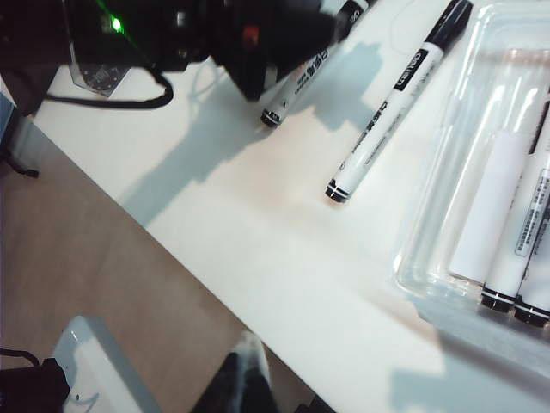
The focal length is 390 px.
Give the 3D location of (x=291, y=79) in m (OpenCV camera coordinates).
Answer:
(0.009, -0.096, 0.300)

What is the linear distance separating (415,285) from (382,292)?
21 millimetres

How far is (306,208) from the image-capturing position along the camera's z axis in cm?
29.0

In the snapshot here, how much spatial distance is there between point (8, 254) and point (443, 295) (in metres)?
2.623

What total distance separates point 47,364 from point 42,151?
2112 millimetres

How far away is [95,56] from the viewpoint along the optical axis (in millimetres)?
191

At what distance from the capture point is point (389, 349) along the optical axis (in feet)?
0.779

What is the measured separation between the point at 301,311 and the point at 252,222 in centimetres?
8.3

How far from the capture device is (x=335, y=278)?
0.874ft

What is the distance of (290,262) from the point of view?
289 mm

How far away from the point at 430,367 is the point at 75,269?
6.177 feet

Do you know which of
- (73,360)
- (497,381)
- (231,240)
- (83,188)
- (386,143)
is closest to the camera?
(497,381)

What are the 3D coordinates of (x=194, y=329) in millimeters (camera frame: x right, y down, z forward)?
(-284, 412, 1304)

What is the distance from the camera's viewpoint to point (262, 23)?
0.615 ft

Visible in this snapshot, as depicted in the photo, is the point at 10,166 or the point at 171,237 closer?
the point at 171,237

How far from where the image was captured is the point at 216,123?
14.34 inches

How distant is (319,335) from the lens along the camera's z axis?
0.266 meters

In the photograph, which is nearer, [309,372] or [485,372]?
[485,372]

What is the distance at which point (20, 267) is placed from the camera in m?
2.123

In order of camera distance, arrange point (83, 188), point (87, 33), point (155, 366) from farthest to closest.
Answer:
point (83, 188)
point (155, 366)
point (87, 33)

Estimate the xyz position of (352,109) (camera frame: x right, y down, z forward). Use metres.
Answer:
(0.052, -0.069, 0.281)

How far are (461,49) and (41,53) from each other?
23.3cm

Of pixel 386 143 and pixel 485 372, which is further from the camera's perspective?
pixel 386 143
